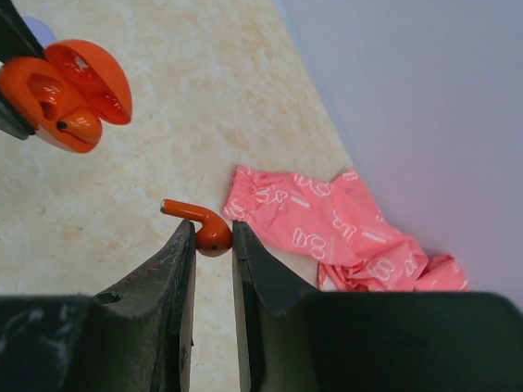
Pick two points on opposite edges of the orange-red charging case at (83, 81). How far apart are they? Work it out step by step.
Actual size ≈ 4.4 cm
Edge pixels: (27, 121), (114, 59)
Size in pixels = √((114 - 27)² + (121 - 59)²) = 107 px
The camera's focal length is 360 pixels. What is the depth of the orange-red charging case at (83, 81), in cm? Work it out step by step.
Depth = focal length · actual size / size in pixels = 360 · 4.4 / 107 = 14.8 cm
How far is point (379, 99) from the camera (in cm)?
65.1
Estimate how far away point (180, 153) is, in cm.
48.5
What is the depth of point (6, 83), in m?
0.138
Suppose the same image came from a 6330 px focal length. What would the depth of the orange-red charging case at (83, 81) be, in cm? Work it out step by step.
Depth = focal length · actual size / size in pixels = 6330 · 4.4 / 107 = 260.3 cm
